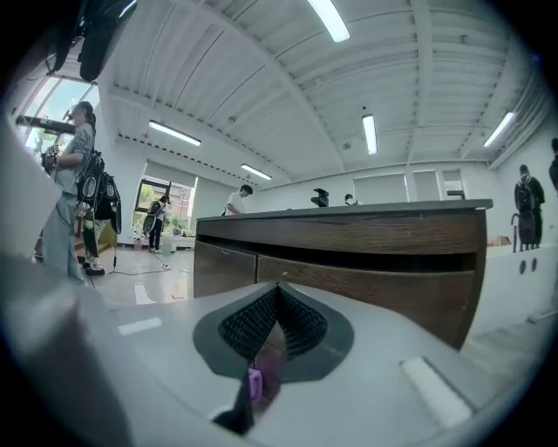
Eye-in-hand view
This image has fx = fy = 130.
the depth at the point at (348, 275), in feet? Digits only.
0.6

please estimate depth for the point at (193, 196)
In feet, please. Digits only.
13.5

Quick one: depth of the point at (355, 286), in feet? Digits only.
0.5

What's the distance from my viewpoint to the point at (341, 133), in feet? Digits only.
8.1

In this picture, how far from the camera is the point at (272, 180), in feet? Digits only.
16.9

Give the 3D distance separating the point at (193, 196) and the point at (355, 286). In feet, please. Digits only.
16.6

